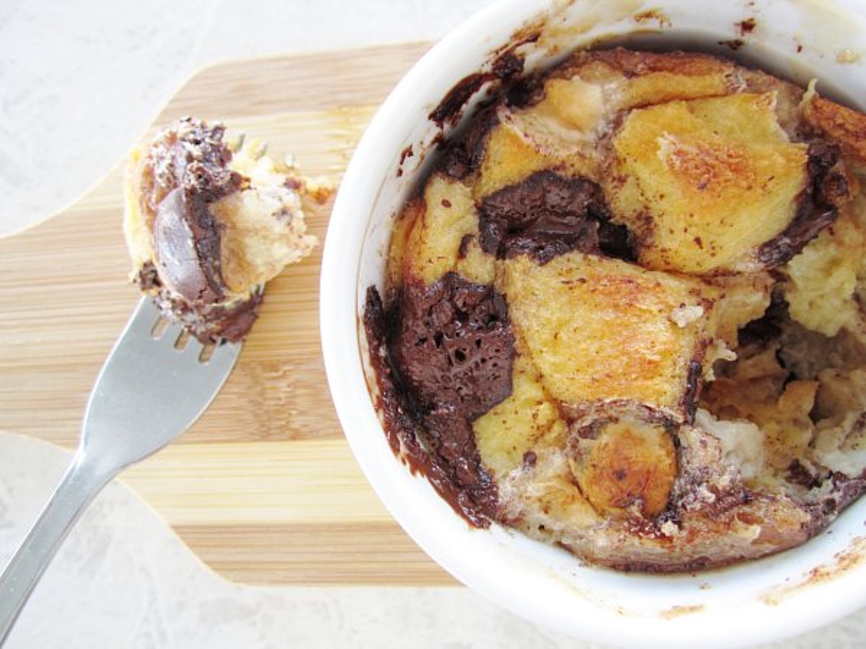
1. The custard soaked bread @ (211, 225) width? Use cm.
3.2
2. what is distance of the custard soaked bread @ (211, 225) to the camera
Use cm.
23.2
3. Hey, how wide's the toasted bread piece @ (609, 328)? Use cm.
2.3
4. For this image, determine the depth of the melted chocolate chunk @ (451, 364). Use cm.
20.9
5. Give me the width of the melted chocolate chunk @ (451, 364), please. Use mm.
21
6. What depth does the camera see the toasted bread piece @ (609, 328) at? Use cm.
20.6
